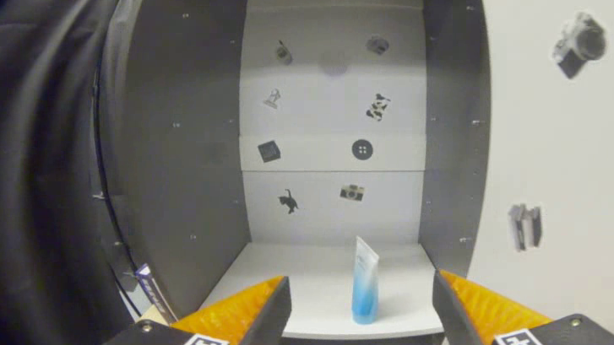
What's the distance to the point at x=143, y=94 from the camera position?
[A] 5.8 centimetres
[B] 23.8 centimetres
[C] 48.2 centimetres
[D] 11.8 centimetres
B
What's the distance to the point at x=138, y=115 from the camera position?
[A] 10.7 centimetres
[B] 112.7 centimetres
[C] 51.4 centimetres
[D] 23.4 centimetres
D
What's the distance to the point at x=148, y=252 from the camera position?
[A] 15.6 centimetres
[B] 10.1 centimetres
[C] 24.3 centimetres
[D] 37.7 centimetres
C
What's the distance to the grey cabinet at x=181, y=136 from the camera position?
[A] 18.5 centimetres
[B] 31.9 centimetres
B
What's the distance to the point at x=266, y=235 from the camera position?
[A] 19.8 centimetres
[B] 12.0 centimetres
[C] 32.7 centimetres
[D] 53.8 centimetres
D
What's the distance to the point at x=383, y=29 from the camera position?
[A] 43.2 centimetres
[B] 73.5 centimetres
A
